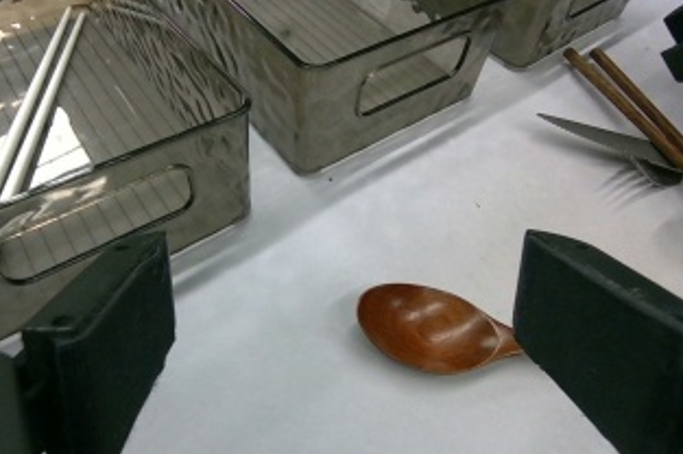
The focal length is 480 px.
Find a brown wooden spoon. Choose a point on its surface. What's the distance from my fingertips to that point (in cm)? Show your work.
Where the fingertips would meet: at (347, 256), depth ≈ 11.4 cm
Brown wooden spoon: at (422, 324), depth ≈ 20.8 cm
Ahead = object depth - fingertip depth = 20.8 - 11.4 = 9.4 cm
Right of the fingertips ≈ 4.1 cm
Down from the fingertips ≈ 3.6 cm
Straight-line distance = √(ahead² + right² + down²) = √(9.4² + 4.1² + 3.6²) = 10.9 cm
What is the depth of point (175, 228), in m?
0.226
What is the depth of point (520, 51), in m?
0.343
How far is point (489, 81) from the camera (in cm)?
34.4
